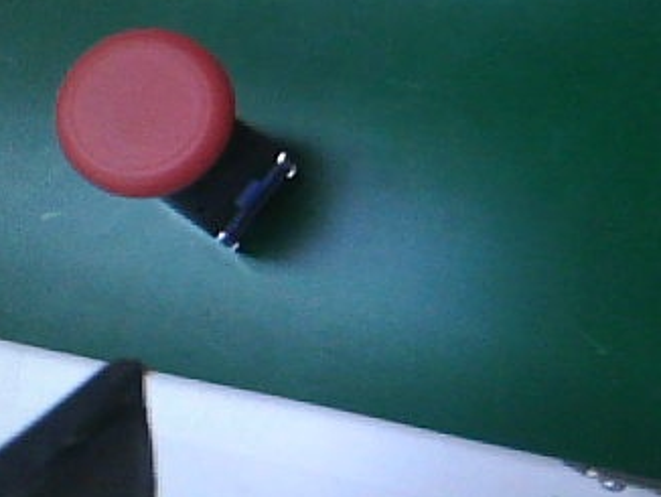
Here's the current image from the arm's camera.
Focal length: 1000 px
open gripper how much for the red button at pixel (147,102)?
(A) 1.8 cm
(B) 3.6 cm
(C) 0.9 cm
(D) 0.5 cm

B

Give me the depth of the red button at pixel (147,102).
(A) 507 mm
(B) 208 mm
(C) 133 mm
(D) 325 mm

B

